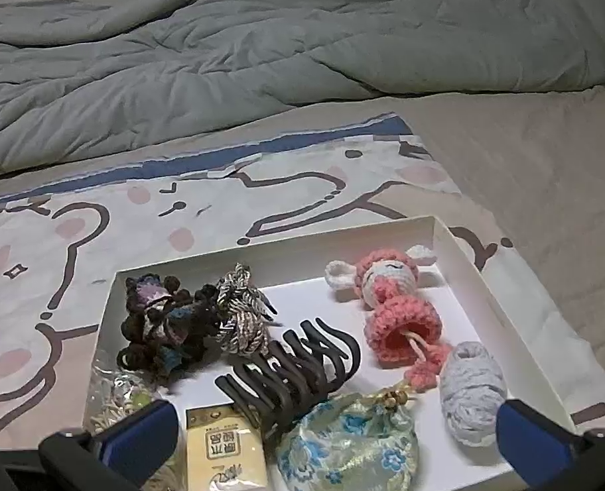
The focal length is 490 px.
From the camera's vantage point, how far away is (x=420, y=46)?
87.0cm

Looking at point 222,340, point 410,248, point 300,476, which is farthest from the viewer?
point 410,248

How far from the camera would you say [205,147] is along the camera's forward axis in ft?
2.569

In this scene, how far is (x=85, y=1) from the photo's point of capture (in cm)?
112.9

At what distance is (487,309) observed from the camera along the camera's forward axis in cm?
37.4

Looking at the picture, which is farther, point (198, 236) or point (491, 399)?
point (198, 236)

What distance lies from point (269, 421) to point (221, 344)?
3.88 inches

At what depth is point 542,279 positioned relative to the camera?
1.546 ft

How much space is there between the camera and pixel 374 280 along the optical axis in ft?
1.285

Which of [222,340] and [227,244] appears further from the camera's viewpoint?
[227,244]

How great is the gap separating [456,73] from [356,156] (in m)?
0.371

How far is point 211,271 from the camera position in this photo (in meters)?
0.460

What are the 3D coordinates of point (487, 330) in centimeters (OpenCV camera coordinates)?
(15.0, 6.8, 37.7)

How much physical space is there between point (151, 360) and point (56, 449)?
1.028ft

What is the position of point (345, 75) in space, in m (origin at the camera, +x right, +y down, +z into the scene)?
(0.074, -0.312, 0.865)

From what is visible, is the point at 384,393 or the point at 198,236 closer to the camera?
the point at 384,393

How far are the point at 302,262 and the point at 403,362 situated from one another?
0.469ft

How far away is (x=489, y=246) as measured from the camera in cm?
46.5

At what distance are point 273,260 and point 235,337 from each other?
10.2 cm

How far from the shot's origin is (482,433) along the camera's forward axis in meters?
0.281

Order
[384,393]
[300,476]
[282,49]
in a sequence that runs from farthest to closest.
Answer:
[282,49], [384,393], [300,476]

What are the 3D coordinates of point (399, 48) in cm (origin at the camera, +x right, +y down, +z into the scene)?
(17.6, -37.4, 86.4)

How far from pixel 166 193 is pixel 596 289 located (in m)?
0.536
